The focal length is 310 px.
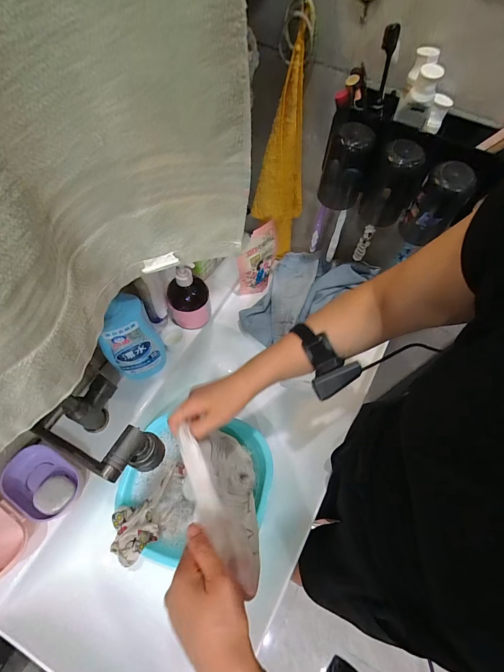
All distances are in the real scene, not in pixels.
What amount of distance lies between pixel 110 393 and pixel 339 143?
551mm

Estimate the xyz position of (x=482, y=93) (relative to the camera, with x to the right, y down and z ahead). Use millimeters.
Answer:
(315, -325, 475)

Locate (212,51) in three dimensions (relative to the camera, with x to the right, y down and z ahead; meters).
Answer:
(-0.025, -0.176, 0.220)

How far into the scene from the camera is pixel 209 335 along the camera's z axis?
0.75m

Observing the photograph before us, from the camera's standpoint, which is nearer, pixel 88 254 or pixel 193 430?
pixel 88 254

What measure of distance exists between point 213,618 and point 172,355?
472 millimetres

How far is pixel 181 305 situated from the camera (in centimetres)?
62.6

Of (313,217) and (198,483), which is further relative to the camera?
(313,217)

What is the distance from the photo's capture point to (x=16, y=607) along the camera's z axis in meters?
0.44

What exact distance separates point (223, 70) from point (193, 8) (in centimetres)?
3.2

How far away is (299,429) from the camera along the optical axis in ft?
2.25

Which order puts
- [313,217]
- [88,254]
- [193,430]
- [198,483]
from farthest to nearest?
[313,217], [193,430], [198,483], [88,254]

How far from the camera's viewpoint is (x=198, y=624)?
0.24m

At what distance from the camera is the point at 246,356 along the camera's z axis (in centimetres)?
77.7

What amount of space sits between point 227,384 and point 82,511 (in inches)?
17.26

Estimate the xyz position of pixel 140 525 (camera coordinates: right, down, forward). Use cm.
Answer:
(-19.8, 34.0, 51.6)

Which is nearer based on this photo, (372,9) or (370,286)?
(370,286)

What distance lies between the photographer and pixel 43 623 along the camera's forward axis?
43.9cm

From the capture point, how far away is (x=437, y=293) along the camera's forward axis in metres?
0.32

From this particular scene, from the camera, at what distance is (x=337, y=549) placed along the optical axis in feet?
1.52

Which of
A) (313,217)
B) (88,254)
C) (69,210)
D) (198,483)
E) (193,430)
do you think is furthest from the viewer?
(313,217)

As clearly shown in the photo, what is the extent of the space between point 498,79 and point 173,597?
729 mm

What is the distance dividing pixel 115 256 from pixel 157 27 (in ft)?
0.56
